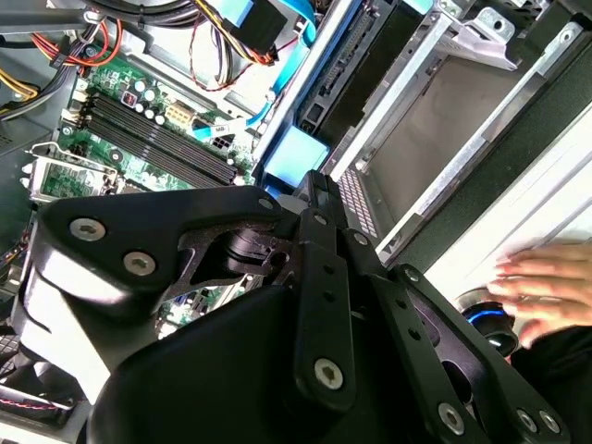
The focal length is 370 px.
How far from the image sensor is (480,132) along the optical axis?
0.160 meters

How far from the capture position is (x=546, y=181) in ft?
1.149

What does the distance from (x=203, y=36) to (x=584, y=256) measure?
0.415 meters

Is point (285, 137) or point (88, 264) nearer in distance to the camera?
point (88, 264)

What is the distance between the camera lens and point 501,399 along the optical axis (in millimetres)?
84

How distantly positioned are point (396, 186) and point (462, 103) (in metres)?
0.069

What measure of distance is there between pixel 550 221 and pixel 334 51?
33.0 cm

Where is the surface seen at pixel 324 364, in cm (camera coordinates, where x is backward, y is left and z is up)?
(-6.6, -0.5, -2.6)

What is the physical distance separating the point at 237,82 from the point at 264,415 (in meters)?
0.285

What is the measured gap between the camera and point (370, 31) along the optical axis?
0.505 feet

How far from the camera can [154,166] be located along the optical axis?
330 millimetres

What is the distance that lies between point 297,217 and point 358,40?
0.088 metres

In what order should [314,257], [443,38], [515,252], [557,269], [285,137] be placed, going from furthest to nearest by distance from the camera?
1. [515,252]
2. [557,269]
3. [443,38]
4. [285,137]
5. [314,257]

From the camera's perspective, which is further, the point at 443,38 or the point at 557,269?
the point at 557,269

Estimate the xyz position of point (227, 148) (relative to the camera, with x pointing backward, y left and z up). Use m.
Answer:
(-0.318, 0.059, 0.063)

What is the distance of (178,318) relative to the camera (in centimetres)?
42.2

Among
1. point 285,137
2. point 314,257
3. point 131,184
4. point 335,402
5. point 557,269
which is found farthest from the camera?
point 557,269

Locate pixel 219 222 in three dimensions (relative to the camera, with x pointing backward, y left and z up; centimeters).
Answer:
(-9.7, 2.0, -0.1)

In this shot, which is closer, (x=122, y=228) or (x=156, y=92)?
(x=122, y=228)

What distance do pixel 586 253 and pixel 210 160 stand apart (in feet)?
1.257

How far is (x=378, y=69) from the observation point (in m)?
0.161

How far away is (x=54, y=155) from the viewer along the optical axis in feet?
1.020

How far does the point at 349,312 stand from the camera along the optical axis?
0.082 m
